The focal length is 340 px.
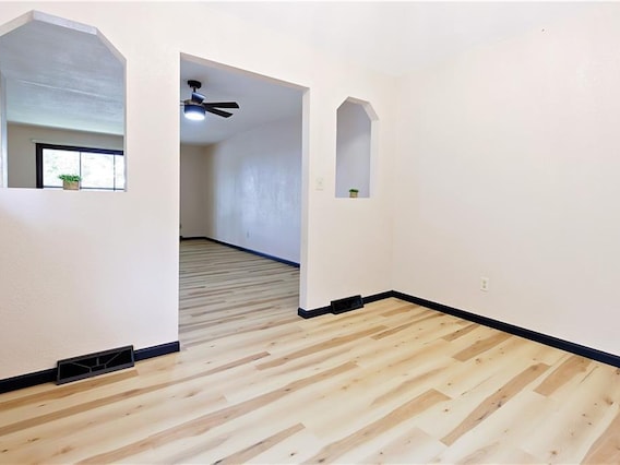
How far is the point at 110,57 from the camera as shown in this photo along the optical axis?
10.5 ft

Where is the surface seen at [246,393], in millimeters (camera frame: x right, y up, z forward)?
(-342, -864, 1848)

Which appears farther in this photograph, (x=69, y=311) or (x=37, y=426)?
(x=69, y=311)

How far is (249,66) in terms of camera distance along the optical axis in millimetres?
2569

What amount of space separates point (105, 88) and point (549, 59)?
4.54m

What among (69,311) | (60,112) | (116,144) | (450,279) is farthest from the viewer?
(116,144)

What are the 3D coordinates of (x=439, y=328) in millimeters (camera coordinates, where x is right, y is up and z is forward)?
(1073, -792, 2834)

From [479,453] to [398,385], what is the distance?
56 centimetres

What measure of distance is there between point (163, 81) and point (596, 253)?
306 cm

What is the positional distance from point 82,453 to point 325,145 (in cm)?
259

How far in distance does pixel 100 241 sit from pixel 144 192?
1.27 feet

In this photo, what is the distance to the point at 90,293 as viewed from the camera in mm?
2047

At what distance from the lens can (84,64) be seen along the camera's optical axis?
3.40 meters

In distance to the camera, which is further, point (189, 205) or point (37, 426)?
point (189, 205)

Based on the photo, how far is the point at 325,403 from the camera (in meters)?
1.77

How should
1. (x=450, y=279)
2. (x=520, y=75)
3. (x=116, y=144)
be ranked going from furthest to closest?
(x=116, y=144) > (x=450, y=279) > (x=520, y=75)

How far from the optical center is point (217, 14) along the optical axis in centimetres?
239

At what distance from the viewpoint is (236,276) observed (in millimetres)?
4701

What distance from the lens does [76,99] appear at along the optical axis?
15.4 ft

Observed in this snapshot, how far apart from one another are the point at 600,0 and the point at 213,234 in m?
7.84

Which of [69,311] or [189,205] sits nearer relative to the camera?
[69,311]

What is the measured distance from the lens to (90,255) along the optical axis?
2035mm

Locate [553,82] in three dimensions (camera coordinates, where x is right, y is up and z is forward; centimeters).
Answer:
(174, 107, 242)
